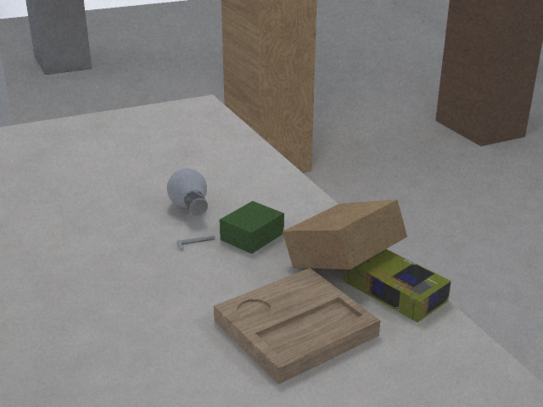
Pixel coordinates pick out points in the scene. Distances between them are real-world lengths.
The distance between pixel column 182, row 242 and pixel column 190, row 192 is 7.9 cm.
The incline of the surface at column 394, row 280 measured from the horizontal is 0 deg.
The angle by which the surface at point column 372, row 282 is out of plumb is 1 deg.
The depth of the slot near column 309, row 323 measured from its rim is 0.6 cm.
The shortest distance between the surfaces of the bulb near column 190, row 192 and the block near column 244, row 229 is 4.1 cm.
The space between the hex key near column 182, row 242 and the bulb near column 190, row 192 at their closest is 3.9 cm.
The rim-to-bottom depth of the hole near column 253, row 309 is 0.3 cm.
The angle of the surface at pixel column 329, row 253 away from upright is 0 deg.
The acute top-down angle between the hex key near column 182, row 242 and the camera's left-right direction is 18 deg.
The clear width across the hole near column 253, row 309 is 3.7 cm.
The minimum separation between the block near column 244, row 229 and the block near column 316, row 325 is 8.9 cm.
